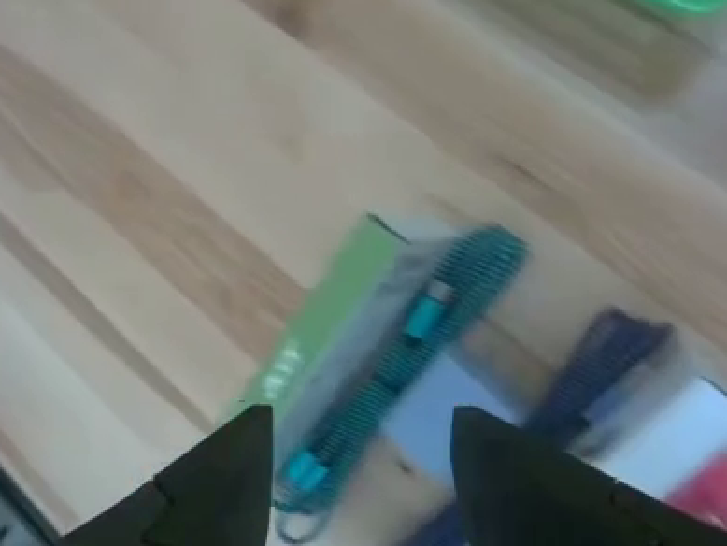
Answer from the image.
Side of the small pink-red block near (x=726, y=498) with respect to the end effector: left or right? right
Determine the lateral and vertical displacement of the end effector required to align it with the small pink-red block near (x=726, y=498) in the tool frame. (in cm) right: 12.3, down: 6.3
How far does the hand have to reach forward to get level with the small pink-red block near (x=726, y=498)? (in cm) 6.3
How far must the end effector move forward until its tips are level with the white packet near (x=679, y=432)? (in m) 0.039
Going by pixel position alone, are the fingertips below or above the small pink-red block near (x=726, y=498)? above
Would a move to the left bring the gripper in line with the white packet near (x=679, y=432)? nope
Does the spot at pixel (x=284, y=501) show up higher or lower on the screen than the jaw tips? lower
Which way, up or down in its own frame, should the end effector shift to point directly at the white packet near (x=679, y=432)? down
